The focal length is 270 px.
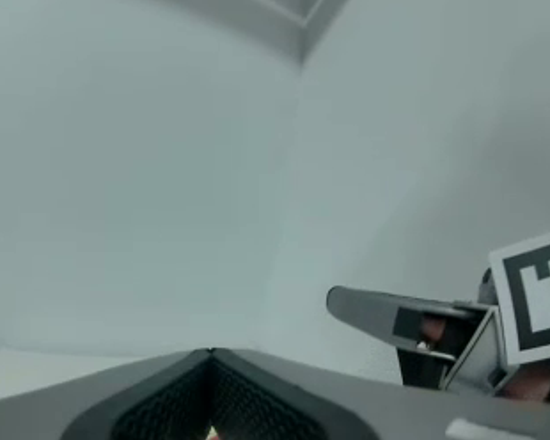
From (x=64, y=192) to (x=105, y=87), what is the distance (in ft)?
0.75

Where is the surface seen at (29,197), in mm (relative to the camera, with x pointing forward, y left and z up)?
(356, 436, 44)

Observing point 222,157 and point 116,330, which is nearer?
point 116,330

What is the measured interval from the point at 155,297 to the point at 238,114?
47.4 centimetres

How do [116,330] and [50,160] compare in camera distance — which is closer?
[50,160]

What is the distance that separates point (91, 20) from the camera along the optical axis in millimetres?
402

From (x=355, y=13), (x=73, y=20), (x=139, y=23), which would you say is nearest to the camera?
(x=73, y=20)

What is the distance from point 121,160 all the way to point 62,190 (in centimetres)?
12.9

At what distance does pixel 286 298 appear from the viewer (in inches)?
26.51

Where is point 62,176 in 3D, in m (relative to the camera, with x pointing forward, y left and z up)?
(0.395, 0.386, 0.085)

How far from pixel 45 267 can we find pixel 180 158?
353 millimetres

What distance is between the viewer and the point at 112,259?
45.9 centimetres

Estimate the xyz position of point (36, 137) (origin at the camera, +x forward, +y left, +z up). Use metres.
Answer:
(0.360, 0.428, 0.159)

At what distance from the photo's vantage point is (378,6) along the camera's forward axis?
582 mm

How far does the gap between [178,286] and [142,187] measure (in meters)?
0.23

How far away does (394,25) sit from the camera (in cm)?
54.7

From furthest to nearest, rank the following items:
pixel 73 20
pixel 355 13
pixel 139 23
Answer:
pixel 355 13 > pixel 139 23 > pixel 73 20

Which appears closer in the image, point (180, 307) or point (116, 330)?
point (116, 330)

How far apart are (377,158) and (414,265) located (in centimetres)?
22.7

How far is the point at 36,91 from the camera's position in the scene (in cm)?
35.1

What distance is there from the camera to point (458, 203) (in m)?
0.42

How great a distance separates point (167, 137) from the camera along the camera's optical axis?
1.718 ft

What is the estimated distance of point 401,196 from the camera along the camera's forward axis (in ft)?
1.65
